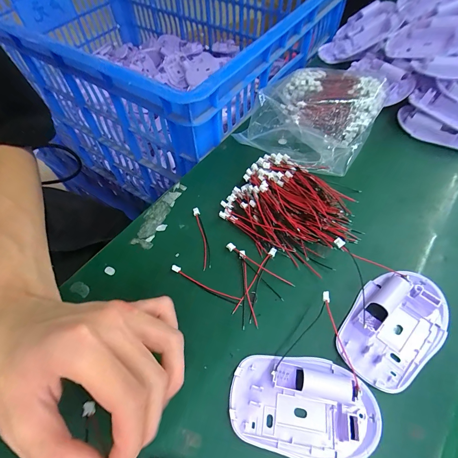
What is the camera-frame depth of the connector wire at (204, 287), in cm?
24.8
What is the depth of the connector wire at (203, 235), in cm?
27.6
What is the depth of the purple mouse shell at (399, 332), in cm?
21.4
